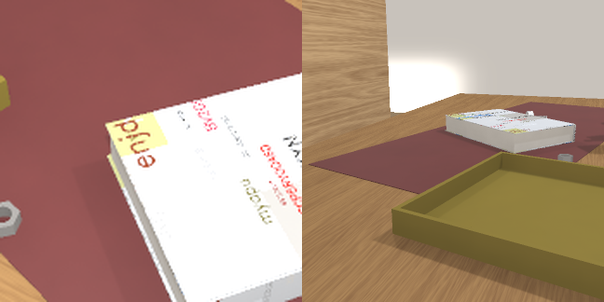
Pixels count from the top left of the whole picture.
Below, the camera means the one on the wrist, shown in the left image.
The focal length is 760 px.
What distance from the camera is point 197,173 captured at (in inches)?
15.49

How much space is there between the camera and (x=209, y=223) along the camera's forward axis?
37.3 centimetres

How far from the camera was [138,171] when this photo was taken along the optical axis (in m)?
0.39

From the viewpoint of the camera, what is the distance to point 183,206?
38.0cm

